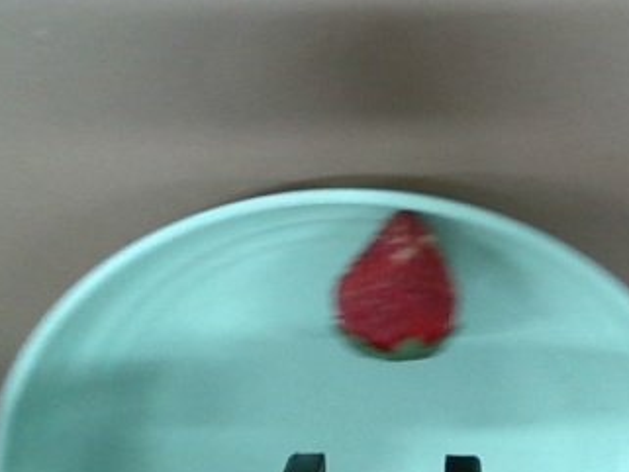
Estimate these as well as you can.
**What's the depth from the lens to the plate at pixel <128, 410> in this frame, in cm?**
22.9 centimetres

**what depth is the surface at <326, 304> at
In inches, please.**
8.2 inches

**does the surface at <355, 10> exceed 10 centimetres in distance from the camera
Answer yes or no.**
yes

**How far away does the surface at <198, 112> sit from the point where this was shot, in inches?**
7.8 inches

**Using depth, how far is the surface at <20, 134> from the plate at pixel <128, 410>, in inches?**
3.2 inches

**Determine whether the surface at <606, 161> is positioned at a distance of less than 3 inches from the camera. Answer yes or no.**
no

